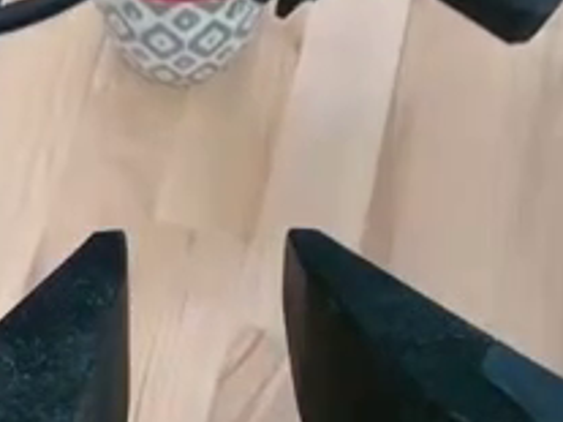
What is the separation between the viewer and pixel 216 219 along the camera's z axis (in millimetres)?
401

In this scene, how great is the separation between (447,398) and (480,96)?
0.376 m

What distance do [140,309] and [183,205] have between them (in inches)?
1.98

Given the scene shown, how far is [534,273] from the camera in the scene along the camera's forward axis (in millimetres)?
412

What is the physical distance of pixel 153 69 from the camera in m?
0.391

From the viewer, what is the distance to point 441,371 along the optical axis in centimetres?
7.4

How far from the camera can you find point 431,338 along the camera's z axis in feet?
0.263

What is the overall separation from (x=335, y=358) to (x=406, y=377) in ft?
0.055

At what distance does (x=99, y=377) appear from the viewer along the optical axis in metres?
0.073

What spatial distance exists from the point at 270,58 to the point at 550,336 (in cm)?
17.2

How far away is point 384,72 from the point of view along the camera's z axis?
0.429 m

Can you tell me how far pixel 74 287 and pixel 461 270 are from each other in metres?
0.336

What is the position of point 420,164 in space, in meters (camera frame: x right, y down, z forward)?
(0.061, -0.022, 0.419)

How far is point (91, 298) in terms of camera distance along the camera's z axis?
3.28 inches

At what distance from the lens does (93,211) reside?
0.396 meters

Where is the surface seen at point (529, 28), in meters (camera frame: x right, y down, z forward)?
(0.063, -0.048, 0.239)

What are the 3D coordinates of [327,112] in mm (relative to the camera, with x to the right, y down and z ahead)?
(20, -46, 421)
